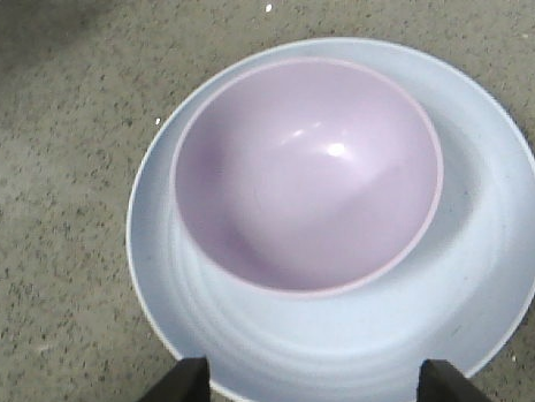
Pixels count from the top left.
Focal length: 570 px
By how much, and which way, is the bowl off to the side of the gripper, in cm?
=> 0.2 cm left
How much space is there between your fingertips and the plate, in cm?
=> 18.1 cm
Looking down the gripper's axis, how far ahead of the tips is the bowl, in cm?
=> 23.3 cm
